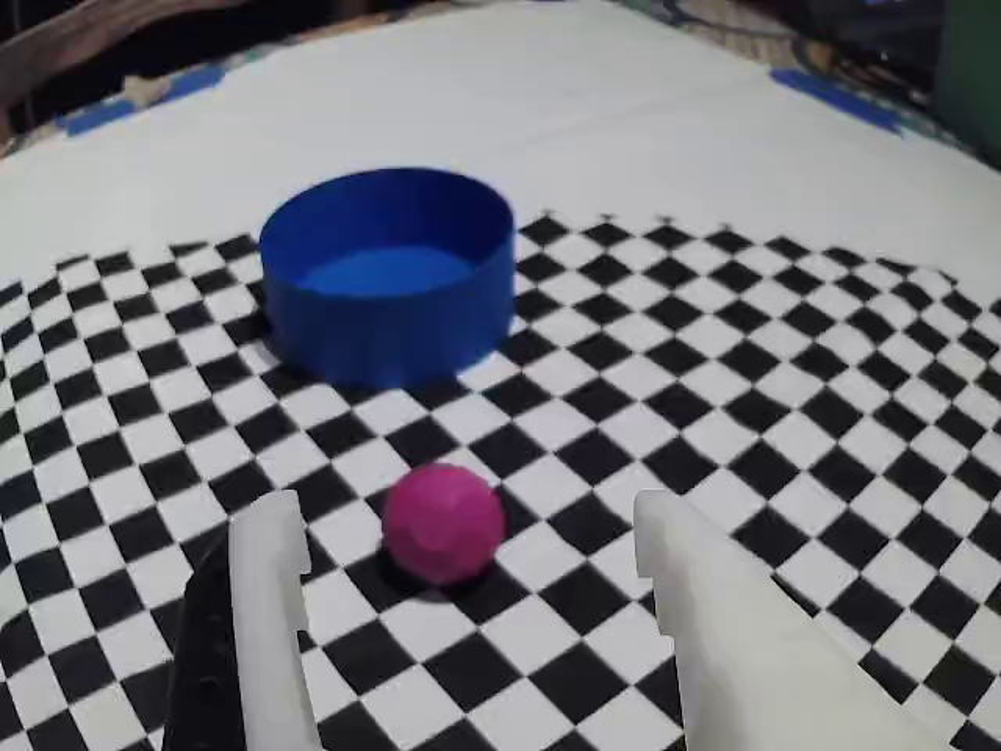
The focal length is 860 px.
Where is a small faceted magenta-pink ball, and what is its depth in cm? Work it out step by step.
Position in the image: (443, 524)
Edges: (404, 477), (480, 569)
Size in the image = √((480 − 404)² + (569 − 477)²) = 119 px
Real size ≈ 3.2 cm
Distance from the camera = focal length × real size ÷ size in the image = 860 × 3.2 ÷ 119 = 23.1 cm
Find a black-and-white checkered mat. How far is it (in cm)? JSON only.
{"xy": [812, 393], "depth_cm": 31.0}
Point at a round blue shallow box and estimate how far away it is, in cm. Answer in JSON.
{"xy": [390, 276], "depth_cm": 36.0}
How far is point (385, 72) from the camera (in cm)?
55.5
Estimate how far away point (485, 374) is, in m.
0.310
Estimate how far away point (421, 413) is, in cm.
29.3
